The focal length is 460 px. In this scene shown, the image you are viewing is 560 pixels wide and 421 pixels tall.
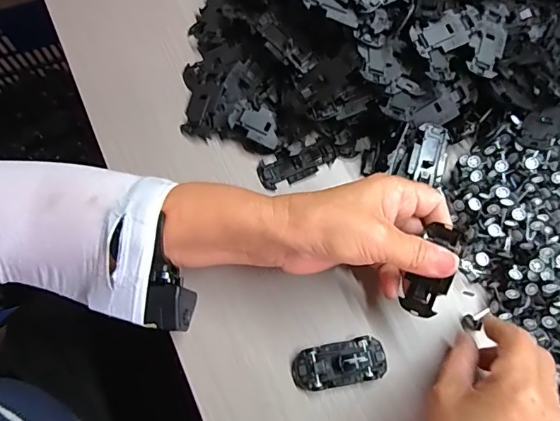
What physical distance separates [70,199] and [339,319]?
211 millimetres

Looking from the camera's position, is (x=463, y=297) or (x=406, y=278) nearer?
(x=406, y=278)

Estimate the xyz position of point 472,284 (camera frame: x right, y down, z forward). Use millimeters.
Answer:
(153, 59, 360)

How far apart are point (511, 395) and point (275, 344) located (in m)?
0.16

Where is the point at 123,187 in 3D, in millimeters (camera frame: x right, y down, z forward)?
(-107, -16, 313)

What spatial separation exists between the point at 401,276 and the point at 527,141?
146mm

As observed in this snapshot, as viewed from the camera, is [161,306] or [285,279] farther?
[285,279]

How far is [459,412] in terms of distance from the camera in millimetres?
264

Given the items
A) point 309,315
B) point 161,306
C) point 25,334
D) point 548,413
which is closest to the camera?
point 548,413

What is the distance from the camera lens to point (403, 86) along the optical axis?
354 mm

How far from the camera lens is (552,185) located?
0.36 metres

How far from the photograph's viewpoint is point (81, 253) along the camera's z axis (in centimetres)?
31.1

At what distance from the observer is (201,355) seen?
33.3cm

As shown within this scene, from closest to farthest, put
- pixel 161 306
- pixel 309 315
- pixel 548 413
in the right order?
pixel 548 413 → pixel 161 306 → pixel 309 315

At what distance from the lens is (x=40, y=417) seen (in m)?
0.40

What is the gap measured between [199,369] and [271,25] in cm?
27.6

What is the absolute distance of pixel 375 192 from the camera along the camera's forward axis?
299 millimetres

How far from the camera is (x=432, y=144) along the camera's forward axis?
37.8 cm

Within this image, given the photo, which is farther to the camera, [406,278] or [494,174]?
[494,174]

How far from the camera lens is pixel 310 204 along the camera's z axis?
0.29 metres

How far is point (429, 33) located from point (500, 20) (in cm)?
6.9

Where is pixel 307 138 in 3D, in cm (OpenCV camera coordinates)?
(2.4, -6.1, 38.8)

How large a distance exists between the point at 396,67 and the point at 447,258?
0.512 ft
